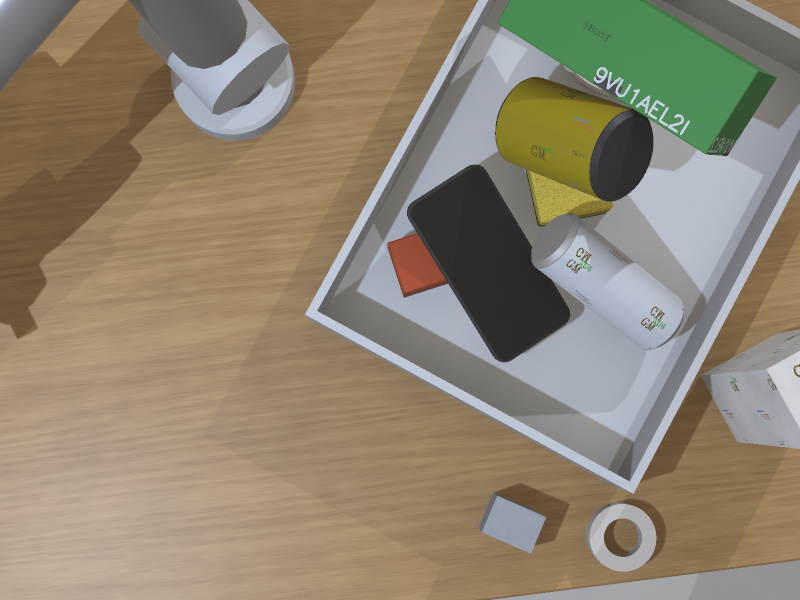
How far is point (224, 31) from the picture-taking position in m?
0.953

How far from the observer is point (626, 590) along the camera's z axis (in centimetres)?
185.5

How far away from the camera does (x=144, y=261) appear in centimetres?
118.5

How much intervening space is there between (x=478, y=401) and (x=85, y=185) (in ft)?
1.285

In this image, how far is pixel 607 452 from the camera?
3.839 ft

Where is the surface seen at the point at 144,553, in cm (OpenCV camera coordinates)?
(-21.7, 21.6, 116.6)

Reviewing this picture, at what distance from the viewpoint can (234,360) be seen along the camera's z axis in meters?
1.178

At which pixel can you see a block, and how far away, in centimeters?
(512, 522), 112.4 centimeters

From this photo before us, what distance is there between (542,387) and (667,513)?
0.151 m

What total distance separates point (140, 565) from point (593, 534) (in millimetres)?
384

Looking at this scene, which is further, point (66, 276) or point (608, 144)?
point (66, 276)

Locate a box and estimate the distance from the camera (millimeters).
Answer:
[648,64], 1040 millimeters

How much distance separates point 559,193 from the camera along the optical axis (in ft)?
3.791

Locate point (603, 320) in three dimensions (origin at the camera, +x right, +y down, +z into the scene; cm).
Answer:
(17.5, 1.8, 117.9)

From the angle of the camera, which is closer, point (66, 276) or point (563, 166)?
point (563, 166)

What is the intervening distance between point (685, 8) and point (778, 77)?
0.101 metres

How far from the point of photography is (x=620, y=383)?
1.175 m

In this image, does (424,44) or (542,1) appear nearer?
(542,1)

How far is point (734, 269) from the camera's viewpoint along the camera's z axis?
1.141 m
